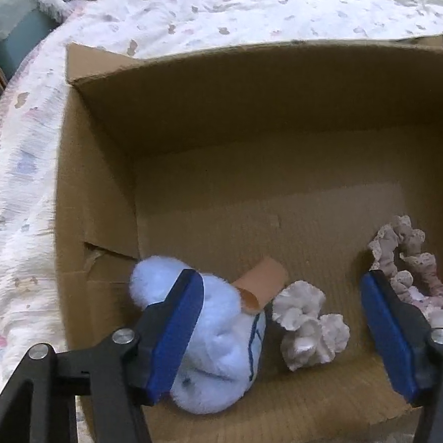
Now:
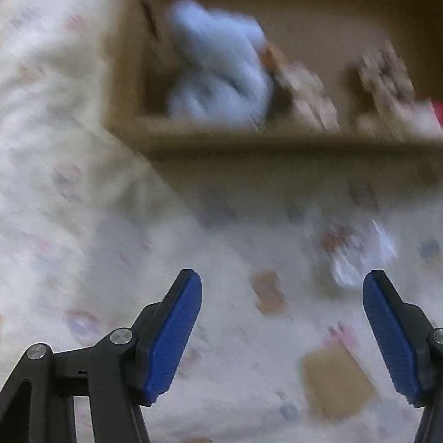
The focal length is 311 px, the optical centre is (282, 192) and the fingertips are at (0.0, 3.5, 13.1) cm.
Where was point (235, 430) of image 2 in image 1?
out of view
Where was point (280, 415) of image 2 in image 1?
out of view
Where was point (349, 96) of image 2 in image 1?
[362, 294]
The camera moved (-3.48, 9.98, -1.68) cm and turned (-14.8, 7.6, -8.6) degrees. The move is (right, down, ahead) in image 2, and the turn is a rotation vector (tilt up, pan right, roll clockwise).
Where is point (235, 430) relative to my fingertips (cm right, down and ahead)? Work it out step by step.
Same point in image 1: out of view, so can't triangulate
Depth by eye ≈ 13.5 cm
Right of the camera ≈ -2.6 cm
Down from the camera ≈ 13.3 cm
Offset = (right, down, depth) - fingertips = (-2.6, 13.3, 13.5) - (0.0, 3.5, 13.1) = (-2.6, 9.8, 0.4) cm
Between the fingers? no
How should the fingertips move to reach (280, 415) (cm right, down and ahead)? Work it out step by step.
Same point in image 1: out of view, so can't triangulate
Depth by eye ≈ 14.4 cm
Right of the camera ≈ -0.1 cm
Down from the camera ≈ 12.7 cm
Offset = (right, down, depth) - fingertips = (-0.1, 12.7, 14.4) - (0.0, 3.5, 13.1) = (-0.1, 9.2, 1.3) cm
Between the fingers? no
